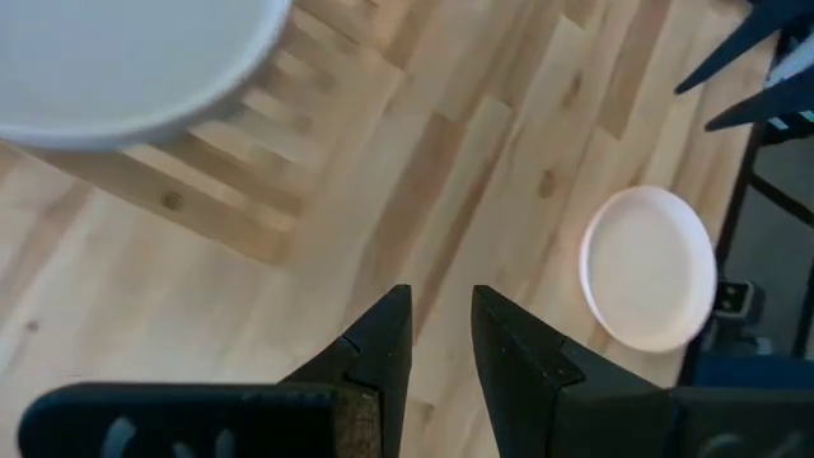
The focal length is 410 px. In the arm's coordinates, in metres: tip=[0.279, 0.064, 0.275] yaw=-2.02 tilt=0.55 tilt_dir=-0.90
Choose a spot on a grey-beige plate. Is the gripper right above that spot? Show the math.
Grey-beige plate: pixel (127, 64)
Going straight down, the gripper lands at: (343, 296)
Gap right in the picture ≈ -0.115 m
Gap up in the picture ≈ 0.102 m
Picture right, in the arm's axes = (cos(yaw), sin(yaw)) = (cos(-2.02), sin(-2.02)) = (-0.434, -0.901)
Picture up, in the arm's axes = (-sin(yaw), cos(yaw)) = (0.901, -0.434)
Move = gap right × picture right + gap up × picture up = -0.115 × (-0.434, -0.901) + 0.102 × (0.901, -0.434) = (0.142, 0.059) m
New position = tip + move = (0.279, 0.064) + (0.142, 0.059) = (0.421, 0.123) m
Distance to move = √(0.142² + 0.059²) = 0.154 m
Lined up (within 0.02 m)? 0.154 ≥ 0.02, so no
